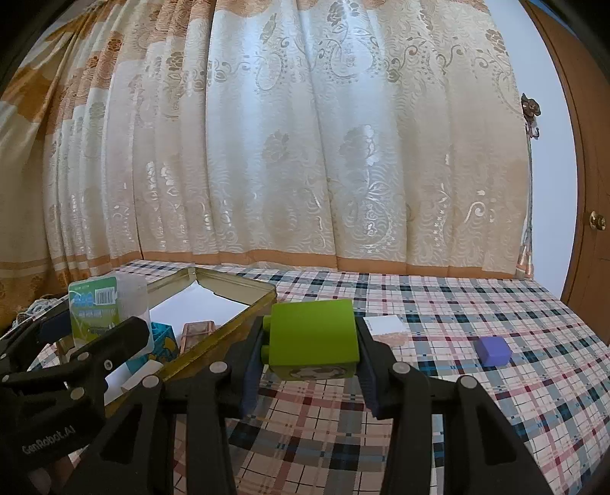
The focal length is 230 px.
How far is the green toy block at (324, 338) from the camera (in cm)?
9.8
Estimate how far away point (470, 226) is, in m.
0.395
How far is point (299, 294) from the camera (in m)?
0.407
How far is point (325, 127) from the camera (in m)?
0.408
